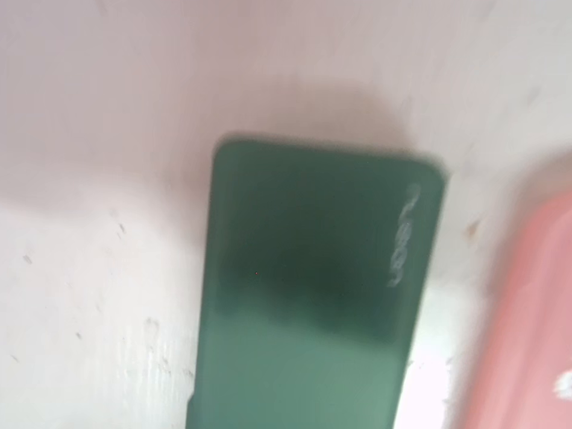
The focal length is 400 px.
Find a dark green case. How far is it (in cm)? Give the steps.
Position in the image: (324, 219)
Edge pixels: (195, 379), (396, 403)
Size in pixels = √((396 - 195)² + (403 - 379)²) = 202 px
Physical size ≈ 6.6 cm
Distance = focal length × physical size / size in pixels = 400 × 6.6 / 202 = 13.1 cm
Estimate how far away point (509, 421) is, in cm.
14.1
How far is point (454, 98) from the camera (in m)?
0.13
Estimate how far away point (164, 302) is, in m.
0.16
